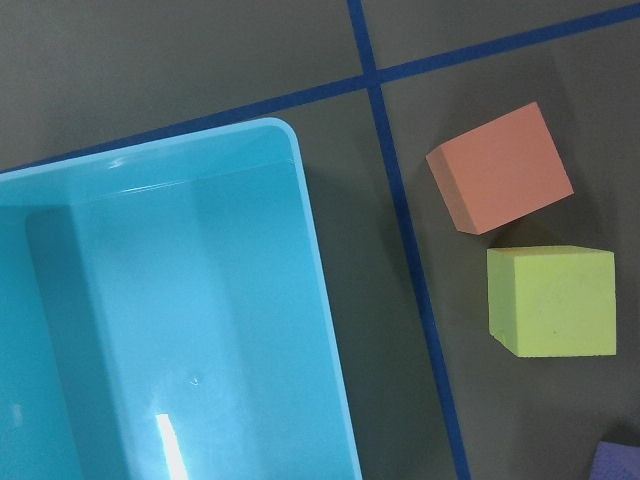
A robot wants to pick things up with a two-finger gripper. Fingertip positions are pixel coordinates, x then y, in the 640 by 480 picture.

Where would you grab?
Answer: [[464, 121], [506, 229]]

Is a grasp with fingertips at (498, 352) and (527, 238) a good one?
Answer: Yes

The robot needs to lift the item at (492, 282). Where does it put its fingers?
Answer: [[533, 232], [556, 360]]

